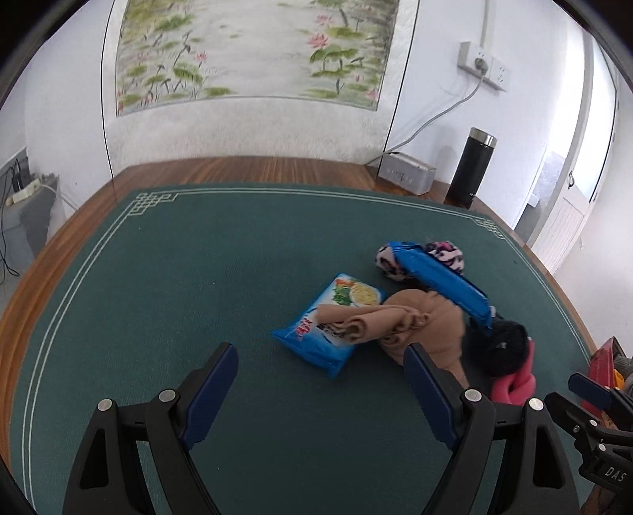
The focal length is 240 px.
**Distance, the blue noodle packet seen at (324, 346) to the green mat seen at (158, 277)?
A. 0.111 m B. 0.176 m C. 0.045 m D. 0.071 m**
B. 0.176 m

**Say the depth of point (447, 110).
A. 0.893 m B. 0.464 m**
B. 0.464 m

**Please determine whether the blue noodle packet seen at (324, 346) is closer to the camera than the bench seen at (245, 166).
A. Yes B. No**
A. Yes

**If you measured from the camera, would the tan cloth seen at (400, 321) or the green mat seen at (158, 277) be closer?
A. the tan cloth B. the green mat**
A. the tan cloth

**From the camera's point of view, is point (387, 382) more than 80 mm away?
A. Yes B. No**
A. Yes

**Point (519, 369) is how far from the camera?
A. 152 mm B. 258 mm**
A. 152 mm

